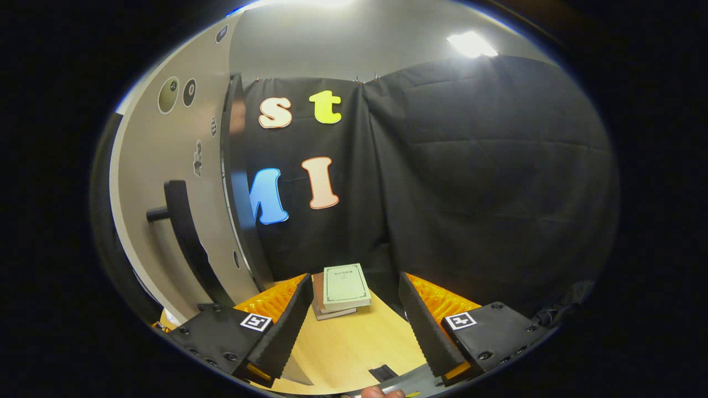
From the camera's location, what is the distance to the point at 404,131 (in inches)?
32.33

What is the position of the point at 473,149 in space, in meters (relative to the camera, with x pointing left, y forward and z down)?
(-0.498, 0.594, -0.257)

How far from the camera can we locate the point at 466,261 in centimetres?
64.9

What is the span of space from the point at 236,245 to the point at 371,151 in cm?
85.8

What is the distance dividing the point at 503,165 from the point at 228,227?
36.27 inches

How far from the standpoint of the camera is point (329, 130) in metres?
0.959

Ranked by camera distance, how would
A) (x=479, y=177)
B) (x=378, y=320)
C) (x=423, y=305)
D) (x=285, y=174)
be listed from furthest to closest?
(x=285, y=174), (x=479, y=177), (x=378, y=320), (x=423, y=305)

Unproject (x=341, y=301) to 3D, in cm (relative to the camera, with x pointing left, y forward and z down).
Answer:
(4.6, 49.0, 36.1)

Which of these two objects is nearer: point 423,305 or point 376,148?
point 423,305

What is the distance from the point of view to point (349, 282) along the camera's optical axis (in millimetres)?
586

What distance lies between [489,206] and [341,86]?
47.40 inches

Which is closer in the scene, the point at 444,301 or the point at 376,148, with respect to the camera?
the point at 444,301

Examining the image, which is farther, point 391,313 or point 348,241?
point 348,241

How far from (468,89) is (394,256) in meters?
1.057

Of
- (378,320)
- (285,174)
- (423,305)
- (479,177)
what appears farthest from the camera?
(285,174)

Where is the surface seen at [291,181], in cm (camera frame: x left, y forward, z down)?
(32.6, 85.4, -12.9)

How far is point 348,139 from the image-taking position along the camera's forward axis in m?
1.000

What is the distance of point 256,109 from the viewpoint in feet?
2.355

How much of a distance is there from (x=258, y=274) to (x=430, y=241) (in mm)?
736

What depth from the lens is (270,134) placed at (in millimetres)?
779

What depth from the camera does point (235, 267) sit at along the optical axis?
11.50 inches

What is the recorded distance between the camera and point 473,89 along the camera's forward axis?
0.515 m

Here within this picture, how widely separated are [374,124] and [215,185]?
0.922 m
